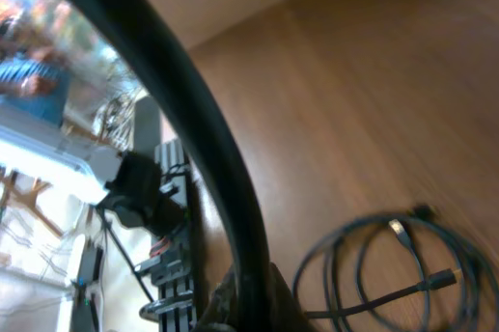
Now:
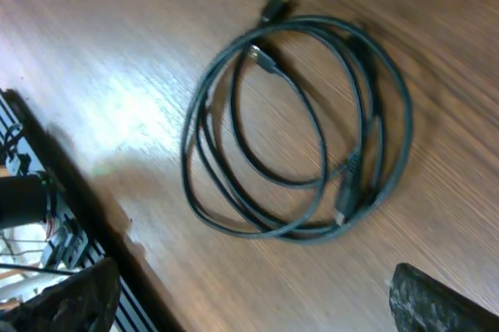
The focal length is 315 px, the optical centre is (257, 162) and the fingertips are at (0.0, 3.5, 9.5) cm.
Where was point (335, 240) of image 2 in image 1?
out of view
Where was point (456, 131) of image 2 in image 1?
out of view
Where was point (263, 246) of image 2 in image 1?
out of view
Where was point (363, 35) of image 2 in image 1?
[482, 261]
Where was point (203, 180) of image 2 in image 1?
[313, 284]
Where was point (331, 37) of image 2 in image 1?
[459, 250]
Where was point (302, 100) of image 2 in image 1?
[421, 278]
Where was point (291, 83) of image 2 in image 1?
[418, 262]
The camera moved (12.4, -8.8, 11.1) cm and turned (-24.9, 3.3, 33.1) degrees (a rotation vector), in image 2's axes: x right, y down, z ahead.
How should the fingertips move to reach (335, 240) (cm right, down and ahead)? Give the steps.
In image 1: out of view, so can't triangulate
Depth by eye ≈ 25.0 cm
Right of the camera = (x - centre x) × depth / focal length = (335 - 257) × 25.0 / 315 = 6.2 cm
Down from the camera = (y - centre y) × depth / focal length = (240 - 162) × 25.0 / 315 = 6.2 cm
Offset = (right, down, depth) - fingertips = (6.2, 6.2, 25.0) - (0.0, 3.5, 9.5) = (6.2, 2.7, 15.5) cm
Between the fingers? no
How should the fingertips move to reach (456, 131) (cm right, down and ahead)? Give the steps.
In image 1: out of view, so can't triangulate
Depth by eye ≈ 20.4 cm
Right of the camera = (x - centre x) × depth / focal length = (456 - 257) × 20.4 / 315 = 12.9 cm
Down from the camera = (y - centre y) × depth / focal length = (131 - 162) × 20.4 / 315 = -2.0 cm
Offset = (right, down, depth) - fingertips = (12.9, -2.0, 20.4) - (0.0, 3.5, 9.5) = (12.9, -5.5, 10.9) cm
Between the fingers? no
